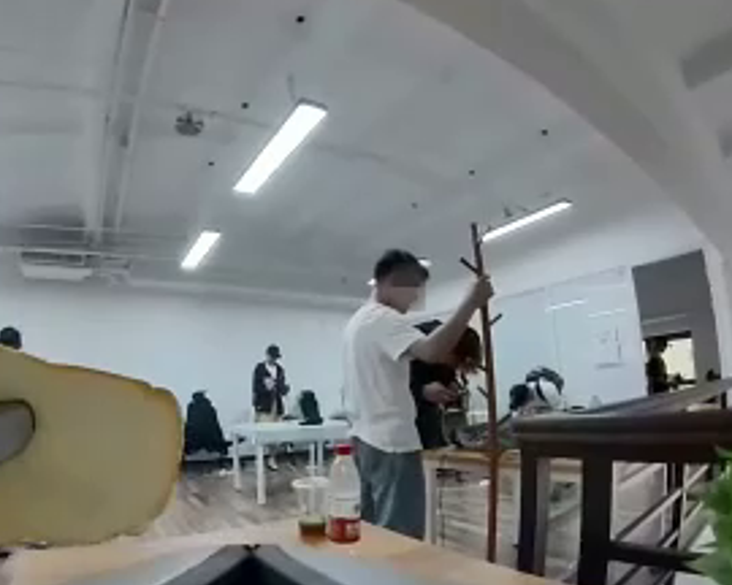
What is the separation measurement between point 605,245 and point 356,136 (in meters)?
3.367

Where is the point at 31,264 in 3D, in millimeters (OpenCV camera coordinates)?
(-4291, -508, 4229)

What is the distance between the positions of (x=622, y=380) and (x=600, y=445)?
16.311 feet

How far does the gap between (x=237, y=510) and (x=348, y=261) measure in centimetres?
468.5

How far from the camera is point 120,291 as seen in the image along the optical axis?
524.7cm

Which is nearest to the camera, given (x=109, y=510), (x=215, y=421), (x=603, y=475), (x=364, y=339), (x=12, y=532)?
(x=12, y=532)

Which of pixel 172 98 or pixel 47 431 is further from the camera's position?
pixel 172 98

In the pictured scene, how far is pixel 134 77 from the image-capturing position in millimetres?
2672

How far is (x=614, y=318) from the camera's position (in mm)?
5005

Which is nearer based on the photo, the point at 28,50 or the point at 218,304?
the point at 28,50

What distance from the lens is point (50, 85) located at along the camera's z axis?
7.635 ft

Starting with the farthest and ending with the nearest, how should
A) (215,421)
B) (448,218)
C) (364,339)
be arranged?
(448,218) > (215,421) > (364,339)

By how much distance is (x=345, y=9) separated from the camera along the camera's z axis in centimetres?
272.7

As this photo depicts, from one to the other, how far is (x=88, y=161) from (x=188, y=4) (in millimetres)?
1941

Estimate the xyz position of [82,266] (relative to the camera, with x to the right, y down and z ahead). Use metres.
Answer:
(-3.748, -0.449, 4.673)

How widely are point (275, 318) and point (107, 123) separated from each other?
4.146 m

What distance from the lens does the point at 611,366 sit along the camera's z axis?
493.3 cm

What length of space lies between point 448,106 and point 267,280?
3764 mm

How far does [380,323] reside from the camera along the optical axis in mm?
1834

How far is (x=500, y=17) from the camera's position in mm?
1218

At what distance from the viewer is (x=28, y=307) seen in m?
4.463

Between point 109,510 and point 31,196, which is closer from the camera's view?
point 109,510

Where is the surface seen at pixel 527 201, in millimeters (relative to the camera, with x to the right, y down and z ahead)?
(2355, -1323, 6089)
